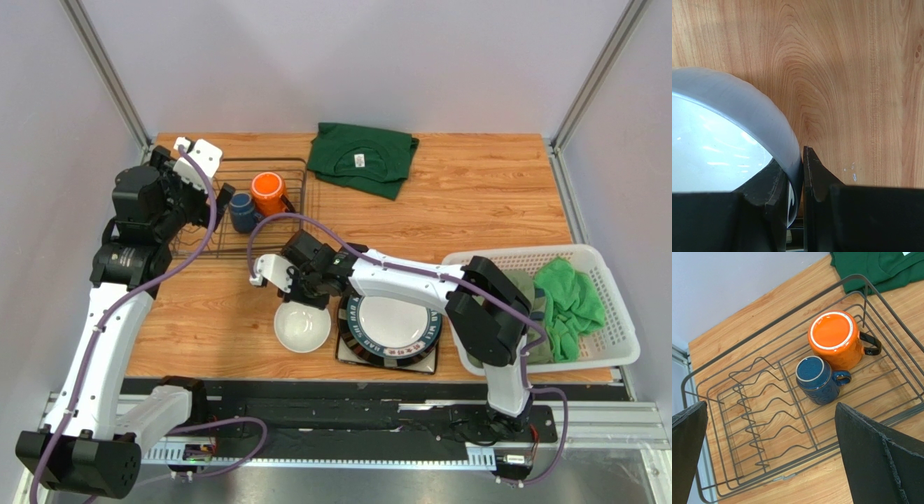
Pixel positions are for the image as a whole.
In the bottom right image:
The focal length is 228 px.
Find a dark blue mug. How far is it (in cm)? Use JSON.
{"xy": [817, 378], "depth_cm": 36.3}
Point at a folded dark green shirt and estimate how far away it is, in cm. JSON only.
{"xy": [907, 265], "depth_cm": 45.6}
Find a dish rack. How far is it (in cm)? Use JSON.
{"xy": [909, 410], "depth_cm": 37.8}
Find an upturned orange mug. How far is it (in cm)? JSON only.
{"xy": [835, 338], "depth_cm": 36.9}
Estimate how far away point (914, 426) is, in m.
0.38
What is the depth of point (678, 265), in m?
0.49
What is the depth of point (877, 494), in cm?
8.9
